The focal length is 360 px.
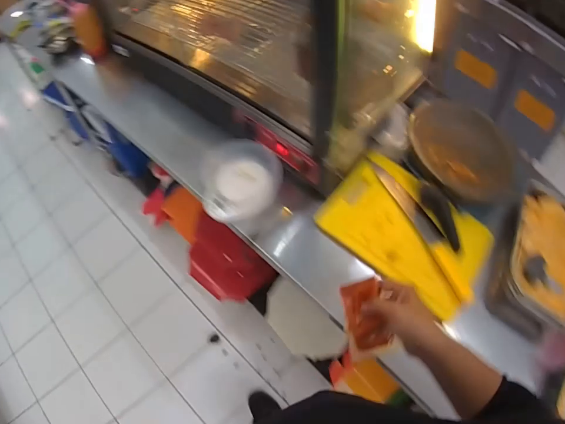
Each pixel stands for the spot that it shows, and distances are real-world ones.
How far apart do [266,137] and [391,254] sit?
35.9 centimetres

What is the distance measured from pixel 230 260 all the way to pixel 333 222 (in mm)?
543

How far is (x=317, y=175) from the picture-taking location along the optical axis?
2.409ft

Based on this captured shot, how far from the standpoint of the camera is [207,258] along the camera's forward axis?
1.245 meters

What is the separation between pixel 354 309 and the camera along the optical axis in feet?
1.614

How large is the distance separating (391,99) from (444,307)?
0.455 meters

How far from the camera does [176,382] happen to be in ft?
4.393

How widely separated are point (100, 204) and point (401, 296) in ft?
5.681

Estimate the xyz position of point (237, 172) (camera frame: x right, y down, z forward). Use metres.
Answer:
(-0.098, -0.087, 0.783)

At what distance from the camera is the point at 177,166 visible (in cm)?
84.2

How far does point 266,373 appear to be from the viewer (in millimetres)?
1343

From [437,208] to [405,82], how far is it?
0.298m

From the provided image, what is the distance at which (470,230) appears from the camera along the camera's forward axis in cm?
71.5

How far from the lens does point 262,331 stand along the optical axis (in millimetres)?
1490

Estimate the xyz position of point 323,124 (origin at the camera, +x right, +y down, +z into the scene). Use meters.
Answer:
(0.076, -0.149, 0.617)

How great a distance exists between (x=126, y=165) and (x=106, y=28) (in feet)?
2.486

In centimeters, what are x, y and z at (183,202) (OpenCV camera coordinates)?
(-38.2, -3.9, 136.3)

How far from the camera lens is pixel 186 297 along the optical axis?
1.517 metres
